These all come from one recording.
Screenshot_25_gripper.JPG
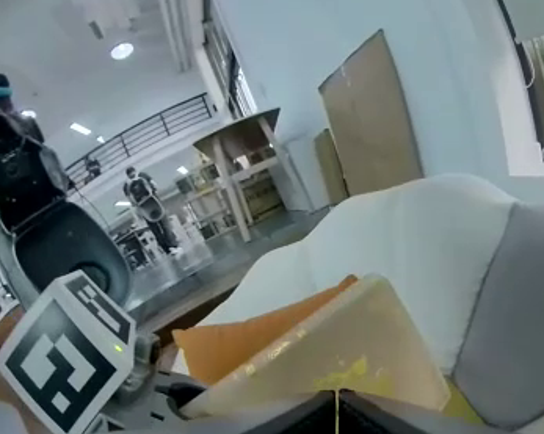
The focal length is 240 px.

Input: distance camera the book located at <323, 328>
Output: 16.4 centimetres
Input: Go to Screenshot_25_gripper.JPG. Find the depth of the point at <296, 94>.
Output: 166.6 centimetres
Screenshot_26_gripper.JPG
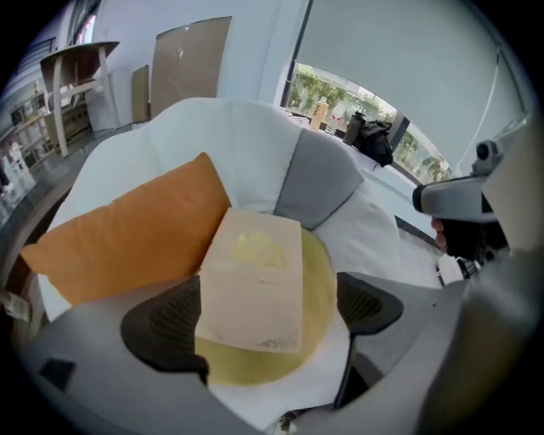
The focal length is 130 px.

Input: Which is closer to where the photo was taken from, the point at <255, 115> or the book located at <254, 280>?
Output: The book located at <254, 280>
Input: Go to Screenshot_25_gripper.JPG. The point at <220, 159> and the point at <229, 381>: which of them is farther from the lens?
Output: The point at <220, 159>
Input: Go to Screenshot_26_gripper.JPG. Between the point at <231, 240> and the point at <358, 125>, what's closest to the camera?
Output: The point at <231, 240>
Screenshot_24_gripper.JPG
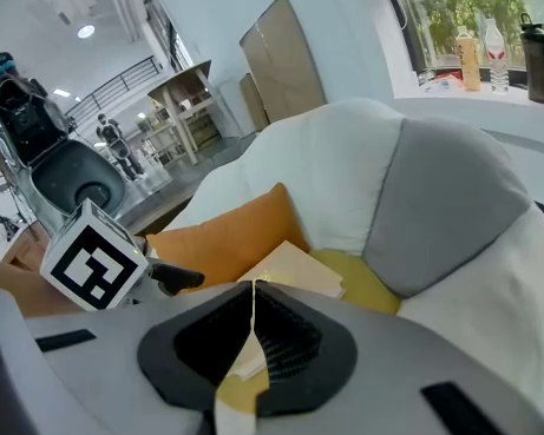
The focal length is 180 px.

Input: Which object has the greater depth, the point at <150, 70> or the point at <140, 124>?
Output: The point at <150, 70>
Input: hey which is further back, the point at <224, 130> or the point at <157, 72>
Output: The point at <157, 72>
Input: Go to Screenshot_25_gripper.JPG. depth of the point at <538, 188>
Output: 38.8 centimetres
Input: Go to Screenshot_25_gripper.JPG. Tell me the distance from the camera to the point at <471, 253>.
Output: 27.2 centimetres
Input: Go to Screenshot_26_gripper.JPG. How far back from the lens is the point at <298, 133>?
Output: 35.7 centimetres
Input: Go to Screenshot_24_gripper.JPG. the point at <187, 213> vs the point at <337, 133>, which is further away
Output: The point at <187, 213>
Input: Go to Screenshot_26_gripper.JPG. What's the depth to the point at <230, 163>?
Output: 31.3 centimetres
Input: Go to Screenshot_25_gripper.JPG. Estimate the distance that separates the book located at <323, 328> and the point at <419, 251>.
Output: 28.7 centimetres
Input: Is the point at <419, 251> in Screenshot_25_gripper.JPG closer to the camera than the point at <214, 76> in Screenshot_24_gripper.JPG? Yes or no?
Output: Yes
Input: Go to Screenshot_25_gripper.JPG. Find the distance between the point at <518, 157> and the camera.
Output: 46.8 centimetres
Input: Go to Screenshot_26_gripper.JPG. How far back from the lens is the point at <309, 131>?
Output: 35.9 centimetres
